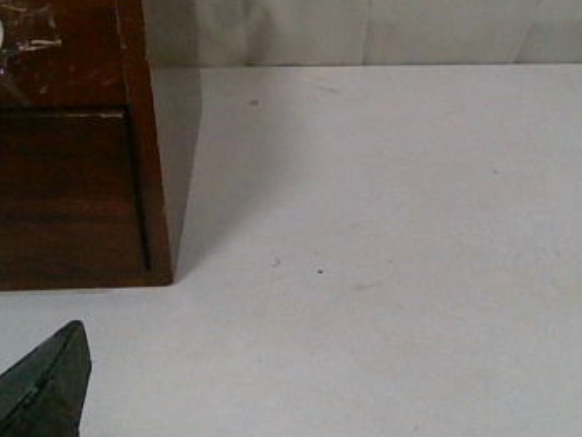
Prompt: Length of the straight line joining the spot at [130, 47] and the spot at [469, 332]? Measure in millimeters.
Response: 236 millimeters

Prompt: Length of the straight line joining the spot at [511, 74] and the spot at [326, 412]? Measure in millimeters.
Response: 478 millimeters

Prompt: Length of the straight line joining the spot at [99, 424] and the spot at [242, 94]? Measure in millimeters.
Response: 392 millimeters

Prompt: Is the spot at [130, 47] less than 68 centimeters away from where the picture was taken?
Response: Yep

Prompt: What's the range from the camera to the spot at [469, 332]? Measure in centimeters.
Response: 37.4 centimeters

